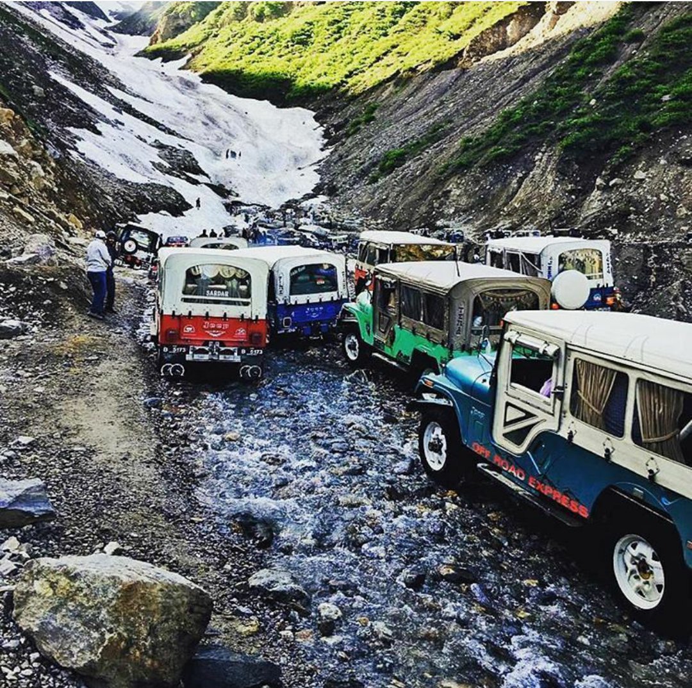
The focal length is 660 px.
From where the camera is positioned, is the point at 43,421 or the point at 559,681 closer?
the point at 559,681

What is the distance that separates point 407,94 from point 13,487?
206 ft

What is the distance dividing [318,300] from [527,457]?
9.69 metres

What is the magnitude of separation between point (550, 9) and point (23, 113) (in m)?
41.1

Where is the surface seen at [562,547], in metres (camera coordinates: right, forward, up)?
(2.47, 7.58, -2.32)

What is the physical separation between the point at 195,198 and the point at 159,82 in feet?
127

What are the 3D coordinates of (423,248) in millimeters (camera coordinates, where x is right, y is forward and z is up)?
(2217, 19094, 2733)

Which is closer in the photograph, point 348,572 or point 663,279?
point 348,572

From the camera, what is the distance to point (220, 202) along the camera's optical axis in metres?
49.8

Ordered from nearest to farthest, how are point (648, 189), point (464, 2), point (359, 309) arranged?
point (359, 309) < point (648, 189) < point (464, 2)

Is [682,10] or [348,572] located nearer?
[348,572]

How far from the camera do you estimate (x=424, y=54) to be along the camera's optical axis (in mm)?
69688

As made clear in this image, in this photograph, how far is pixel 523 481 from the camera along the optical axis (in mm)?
7387

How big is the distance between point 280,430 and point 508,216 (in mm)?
25327

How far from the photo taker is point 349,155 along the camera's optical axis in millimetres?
60125

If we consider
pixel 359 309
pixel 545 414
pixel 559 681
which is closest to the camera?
pixel 559 681

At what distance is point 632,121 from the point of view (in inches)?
1261

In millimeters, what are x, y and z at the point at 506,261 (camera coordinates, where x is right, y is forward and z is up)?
(4349, 18016, 2248)

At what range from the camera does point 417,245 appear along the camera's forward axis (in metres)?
19.2

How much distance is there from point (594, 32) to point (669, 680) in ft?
149

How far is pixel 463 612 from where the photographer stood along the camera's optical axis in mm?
6410

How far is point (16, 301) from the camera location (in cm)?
1529

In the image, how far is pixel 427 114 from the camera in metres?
55.2
